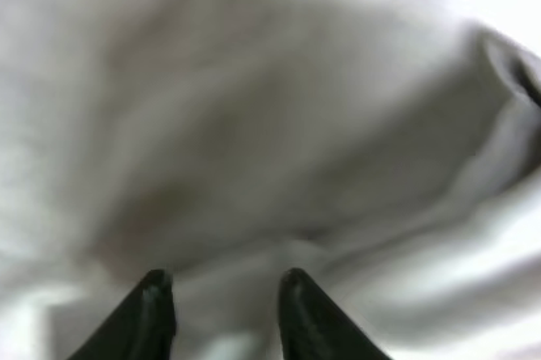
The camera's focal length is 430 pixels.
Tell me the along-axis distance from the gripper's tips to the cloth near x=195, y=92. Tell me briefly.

I'd say 5 centimeters.

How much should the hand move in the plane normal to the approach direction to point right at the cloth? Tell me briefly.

Approximately 1 centimeter to the left and 3 centimeters up.

